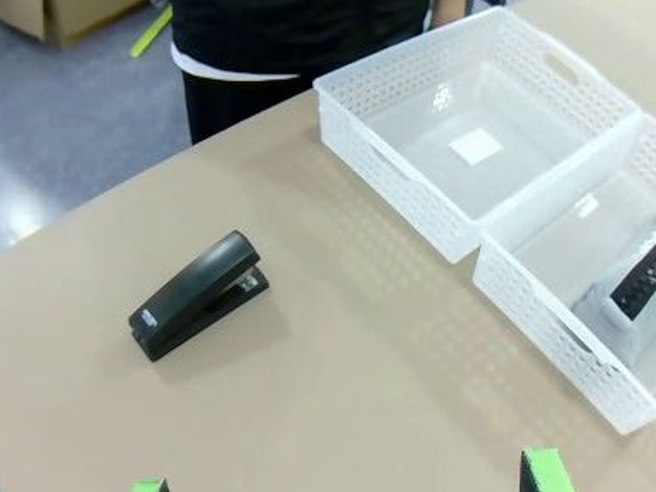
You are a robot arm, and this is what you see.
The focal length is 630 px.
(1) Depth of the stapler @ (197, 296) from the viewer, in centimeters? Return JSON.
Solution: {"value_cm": 46.8}
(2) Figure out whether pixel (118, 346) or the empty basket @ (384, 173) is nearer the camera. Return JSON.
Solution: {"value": "pixel (118, 346)"}
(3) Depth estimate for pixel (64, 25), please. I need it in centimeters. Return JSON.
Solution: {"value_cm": 207.0}
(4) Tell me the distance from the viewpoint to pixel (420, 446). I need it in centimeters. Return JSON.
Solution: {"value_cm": 45.9}
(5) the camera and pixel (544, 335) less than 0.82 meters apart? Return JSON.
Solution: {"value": true}
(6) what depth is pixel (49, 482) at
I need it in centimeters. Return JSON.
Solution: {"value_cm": 41.4}
